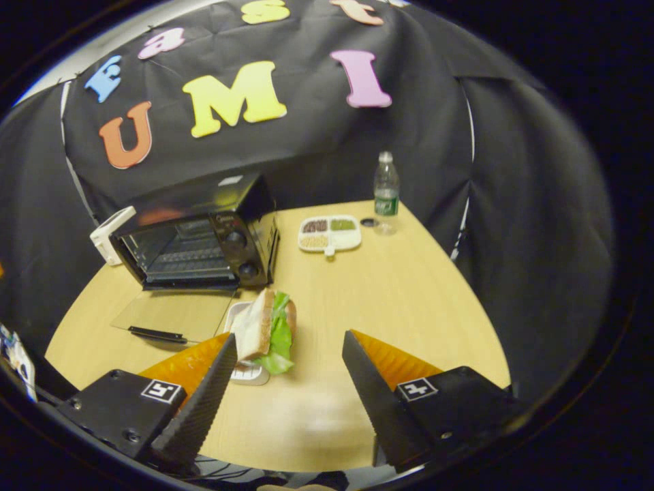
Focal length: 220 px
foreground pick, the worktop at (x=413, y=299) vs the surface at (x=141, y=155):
the worktop at (x=413, y=299)
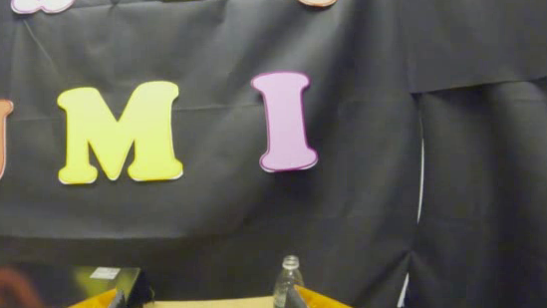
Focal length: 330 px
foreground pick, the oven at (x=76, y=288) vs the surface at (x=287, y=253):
the oven at (x=76, y=288)
